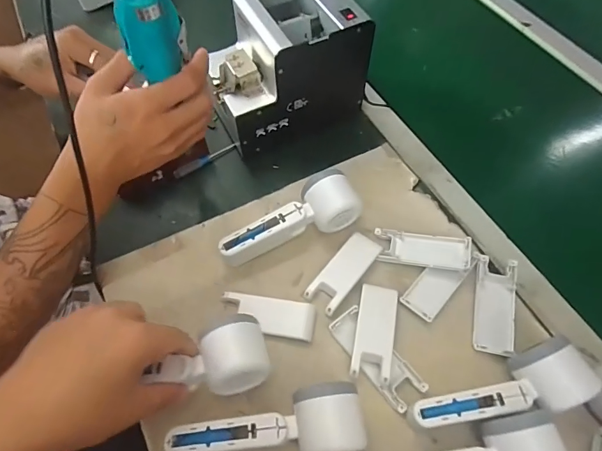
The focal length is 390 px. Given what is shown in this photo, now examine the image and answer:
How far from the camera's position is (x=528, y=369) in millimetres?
355

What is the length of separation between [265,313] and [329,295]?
2.84 inches

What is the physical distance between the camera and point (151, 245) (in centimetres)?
45.9

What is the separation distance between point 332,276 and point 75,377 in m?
0.261

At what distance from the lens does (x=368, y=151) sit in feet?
1.764

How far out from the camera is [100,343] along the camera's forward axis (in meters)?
0.259

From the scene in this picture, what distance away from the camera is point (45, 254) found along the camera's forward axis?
35.8 cm

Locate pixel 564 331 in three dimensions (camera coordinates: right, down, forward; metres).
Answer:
(0.273, 0.110, 0.407)

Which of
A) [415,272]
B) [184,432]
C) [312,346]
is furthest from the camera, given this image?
[415,272]

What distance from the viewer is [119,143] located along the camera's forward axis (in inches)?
13.95

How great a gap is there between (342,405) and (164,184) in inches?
13.94

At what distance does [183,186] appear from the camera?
20.46 inches

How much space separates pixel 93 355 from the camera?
0.835 feet

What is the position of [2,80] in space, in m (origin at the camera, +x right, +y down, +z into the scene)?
(-0.379, -0.185, 0.498)

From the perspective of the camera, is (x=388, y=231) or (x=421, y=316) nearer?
(x=421, y=316)

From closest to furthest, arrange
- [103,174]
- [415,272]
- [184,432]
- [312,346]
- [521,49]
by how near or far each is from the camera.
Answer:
[184,432] < [103,174] < [312,346] < [415,272] < [521,49]

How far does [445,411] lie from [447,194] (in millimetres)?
267

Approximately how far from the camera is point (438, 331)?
41.4cm

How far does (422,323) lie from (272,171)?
0.889 ft

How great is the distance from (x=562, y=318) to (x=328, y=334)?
24.7 centimetres

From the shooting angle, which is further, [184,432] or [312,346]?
[312,346]

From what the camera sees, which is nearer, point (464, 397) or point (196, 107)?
point (464, 397)

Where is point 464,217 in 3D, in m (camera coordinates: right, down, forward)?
(0.201, -0.010, 0.485)
